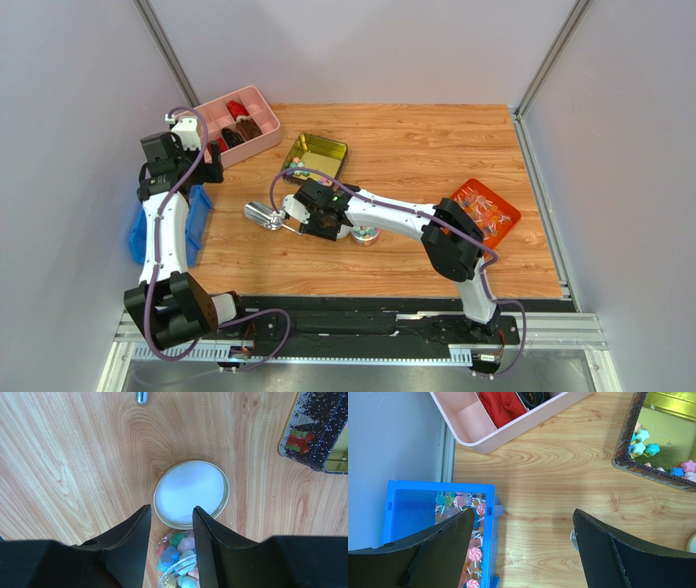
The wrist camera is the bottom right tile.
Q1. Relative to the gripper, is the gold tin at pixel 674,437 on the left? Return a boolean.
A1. False

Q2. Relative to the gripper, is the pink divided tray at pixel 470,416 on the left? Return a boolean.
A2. True

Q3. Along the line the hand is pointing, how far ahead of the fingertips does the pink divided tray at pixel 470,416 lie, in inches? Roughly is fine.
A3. 11 inches along the approach axis.

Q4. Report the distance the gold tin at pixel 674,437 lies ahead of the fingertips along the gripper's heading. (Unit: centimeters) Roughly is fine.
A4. Estimated 23 centimeters.

